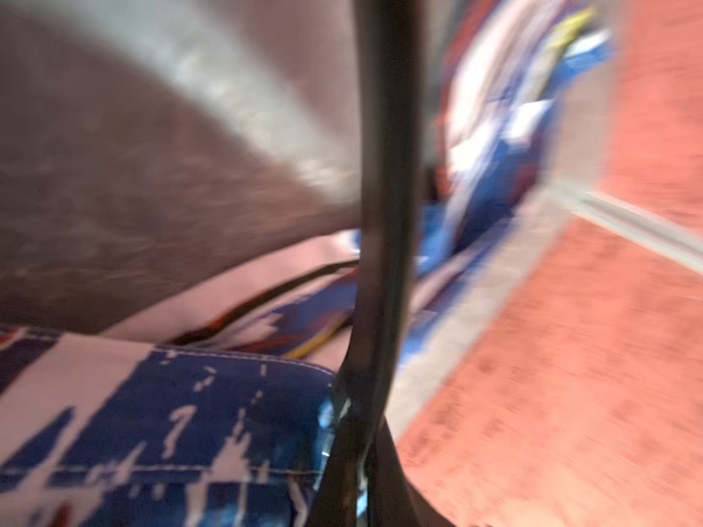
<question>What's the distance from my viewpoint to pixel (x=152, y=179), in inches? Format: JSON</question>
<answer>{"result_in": 4.1}</answer>
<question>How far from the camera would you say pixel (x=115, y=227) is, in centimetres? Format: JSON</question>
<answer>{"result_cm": 10.6}</answer>
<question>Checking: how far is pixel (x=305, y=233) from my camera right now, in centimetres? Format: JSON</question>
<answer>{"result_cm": 16.0}</answer>
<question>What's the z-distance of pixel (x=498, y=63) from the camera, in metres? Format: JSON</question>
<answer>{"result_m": 0.180}</answer>
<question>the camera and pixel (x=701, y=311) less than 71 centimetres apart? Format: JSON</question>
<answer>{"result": true}</answer>
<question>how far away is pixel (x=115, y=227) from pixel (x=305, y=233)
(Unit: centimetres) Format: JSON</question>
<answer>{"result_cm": 7.9}</answer>
